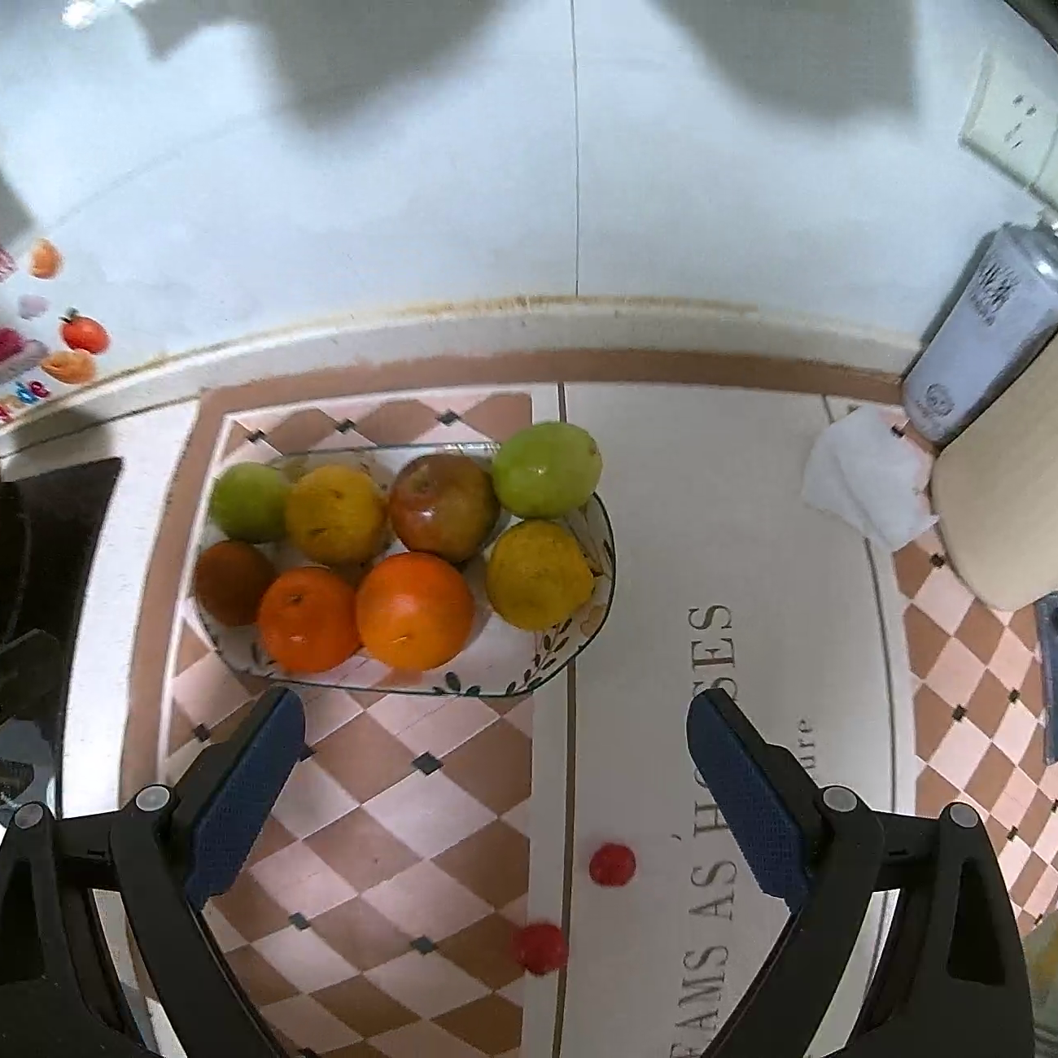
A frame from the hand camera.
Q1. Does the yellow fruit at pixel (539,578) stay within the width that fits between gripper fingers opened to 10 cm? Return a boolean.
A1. true

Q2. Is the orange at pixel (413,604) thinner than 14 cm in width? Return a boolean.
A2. true

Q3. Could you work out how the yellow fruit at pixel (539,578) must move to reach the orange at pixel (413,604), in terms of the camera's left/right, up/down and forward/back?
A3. 6.3 cm left / 1.3 cm down / 0.2 cm back

